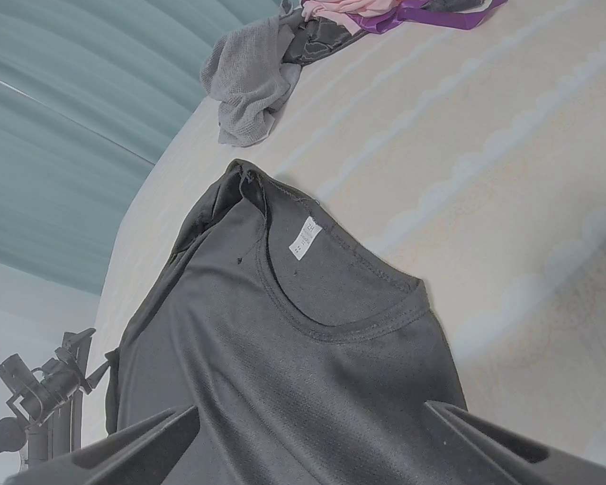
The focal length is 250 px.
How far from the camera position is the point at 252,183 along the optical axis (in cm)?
22.5

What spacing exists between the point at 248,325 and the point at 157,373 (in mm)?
199

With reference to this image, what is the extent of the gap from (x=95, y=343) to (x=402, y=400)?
1025 millimetres

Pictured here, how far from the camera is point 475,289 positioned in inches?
4.12

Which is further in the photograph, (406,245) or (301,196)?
(301,196)

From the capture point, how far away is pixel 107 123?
1.206m

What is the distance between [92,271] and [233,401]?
258.0 centimetres

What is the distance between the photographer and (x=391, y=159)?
177 mm

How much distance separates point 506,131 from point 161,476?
24.4 cm

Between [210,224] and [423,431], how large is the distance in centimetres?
29.0

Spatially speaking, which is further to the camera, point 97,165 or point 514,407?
point 97,165

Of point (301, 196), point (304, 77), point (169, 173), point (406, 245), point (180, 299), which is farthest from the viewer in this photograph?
point (169, 173)

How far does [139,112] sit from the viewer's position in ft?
4.110

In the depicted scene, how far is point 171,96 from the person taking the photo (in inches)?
49.75

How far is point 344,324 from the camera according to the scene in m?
0.139

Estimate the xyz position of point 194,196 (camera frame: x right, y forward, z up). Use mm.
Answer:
(-192, 424, 85)

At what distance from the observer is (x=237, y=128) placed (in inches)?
12.47

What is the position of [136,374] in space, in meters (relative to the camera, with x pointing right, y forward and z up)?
(-0.276, 0.315, -0.204)

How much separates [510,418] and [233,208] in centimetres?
28.4

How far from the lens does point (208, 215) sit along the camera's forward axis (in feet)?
0.938

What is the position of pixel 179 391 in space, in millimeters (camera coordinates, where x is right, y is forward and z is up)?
(-137, 220, -158)

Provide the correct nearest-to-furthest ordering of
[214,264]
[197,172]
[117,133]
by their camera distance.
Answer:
[214,264]
[197,172]
[117,133]

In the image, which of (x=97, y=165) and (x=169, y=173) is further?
(x=97, y=165)
